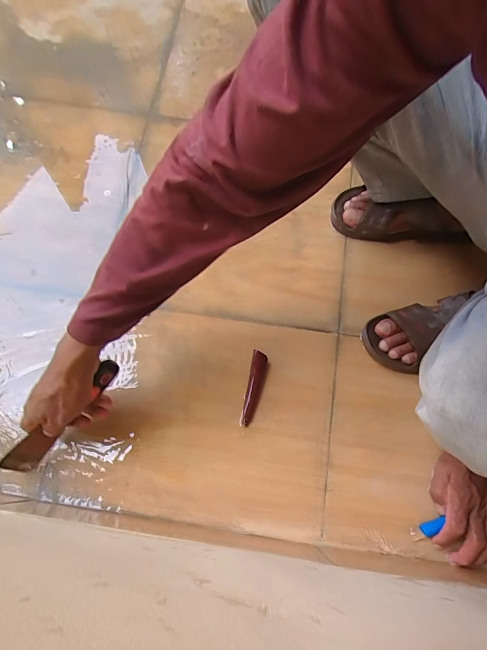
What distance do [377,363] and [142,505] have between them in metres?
0.400

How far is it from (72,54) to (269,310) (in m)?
0.651

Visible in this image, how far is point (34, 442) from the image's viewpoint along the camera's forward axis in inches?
16.80

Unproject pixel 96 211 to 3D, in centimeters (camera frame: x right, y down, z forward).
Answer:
(-25.2, -18.4, 63.2)

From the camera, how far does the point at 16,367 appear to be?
1.692 ft

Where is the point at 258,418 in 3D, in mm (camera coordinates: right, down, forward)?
(22, 141, 467)

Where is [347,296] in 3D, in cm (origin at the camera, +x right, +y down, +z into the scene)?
(17.0, -3.9, 55.4)

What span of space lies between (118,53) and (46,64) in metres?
0.152

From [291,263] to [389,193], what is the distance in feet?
0.580

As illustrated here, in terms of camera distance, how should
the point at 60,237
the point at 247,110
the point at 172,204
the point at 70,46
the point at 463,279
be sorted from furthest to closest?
the point at 70,46
the point at 60,237
the point at 463,279
the point at 172,204
the point at 247,110

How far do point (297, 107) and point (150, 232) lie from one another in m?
0.154

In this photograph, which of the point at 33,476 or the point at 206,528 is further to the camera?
the point at 33,476

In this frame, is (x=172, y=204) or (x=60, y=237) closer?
(x=172, y=204)

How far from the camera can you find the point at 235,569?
0.759 ft

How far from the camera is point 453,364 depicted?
0.629 ft

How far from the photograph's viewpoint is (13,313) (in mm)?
552

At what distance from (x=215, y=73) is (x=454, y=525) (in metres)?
0.892

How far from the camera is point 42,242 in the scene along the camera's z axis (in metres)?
0.613

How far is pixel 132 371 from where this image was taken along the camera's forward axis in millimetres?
505

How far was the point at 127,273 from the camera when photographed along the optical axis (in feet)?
1.095

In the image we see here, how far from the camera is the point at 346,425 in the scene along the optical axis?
18.15 inches

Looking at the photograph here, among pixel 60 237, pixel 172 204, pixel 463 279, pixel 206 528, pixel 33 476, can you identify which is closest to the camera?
pixel 172 204
